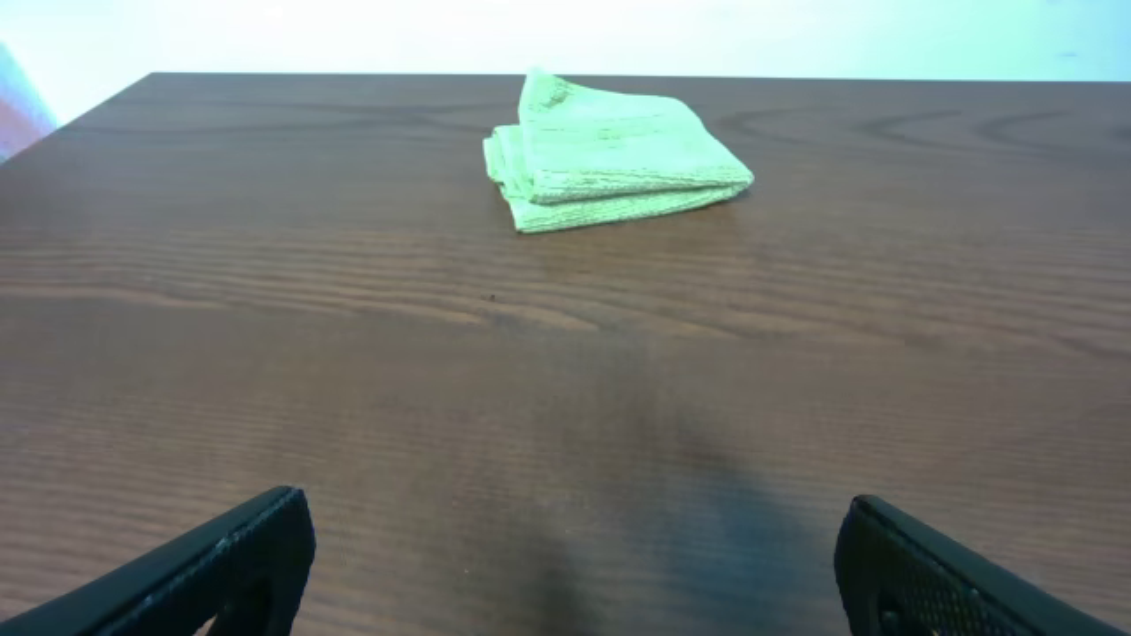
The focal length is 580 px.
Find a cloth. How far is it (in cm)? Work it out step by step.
Position in the image: (607, 158)
Edges: (487, 158), (704, 128)
Span in the image = sqrt((704 - 487)^2 + (158 - 128)^2) = 219 px
True span: about 15.3 cm
Depth = focal length * true span / span in the image = 580 * 15.3 / 219 = 40.5 cm
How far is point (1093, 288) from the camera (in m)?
0.322
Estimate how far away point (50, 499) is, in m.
0.249
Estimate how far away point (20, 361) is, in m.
0.309
